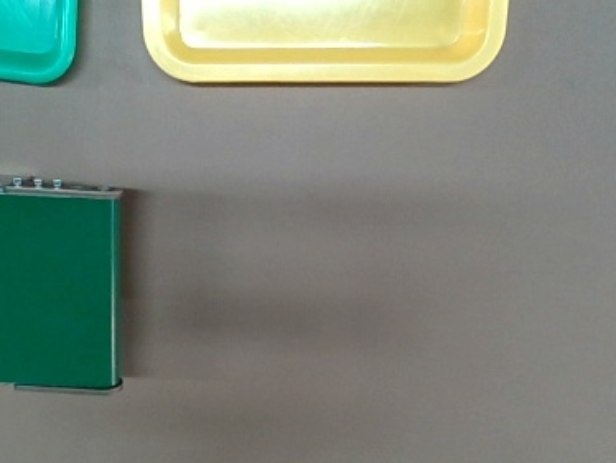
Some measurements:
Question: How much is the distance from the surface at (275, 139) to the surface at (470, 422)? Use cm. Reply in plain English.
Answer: Going straight from the surface at (275, 139) to the surface at (470, 422) covers 31.2 cm.

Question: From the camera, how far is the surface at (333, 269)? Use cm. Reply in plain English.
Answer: Relative to the camera, the surface at (333, 269) sits at a depth of 54.4 cm.

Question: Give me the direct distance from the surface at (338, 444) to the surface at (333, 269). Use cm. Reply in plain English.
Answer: The distance separating the surface at (338, 444) and the surface at (333, 269) is roughly 16.8 cm.

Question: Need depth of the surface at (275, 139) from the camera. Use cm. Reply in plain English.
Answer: The depth of the surface at (275, 139) is 51.5 cm.

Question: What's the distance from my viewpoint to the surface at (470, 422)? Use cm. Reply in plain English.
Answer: The z-distance from the camera to the surface at (470, 422) is 58.7 cm.

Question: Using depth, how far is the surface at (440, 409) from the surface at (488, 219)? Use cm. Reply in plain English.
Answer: Measured point to point, the surface at (440, 409) and the surface at (488, 219) are 17.7 cm apart.

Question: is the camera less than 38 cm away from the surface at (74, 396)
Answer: no

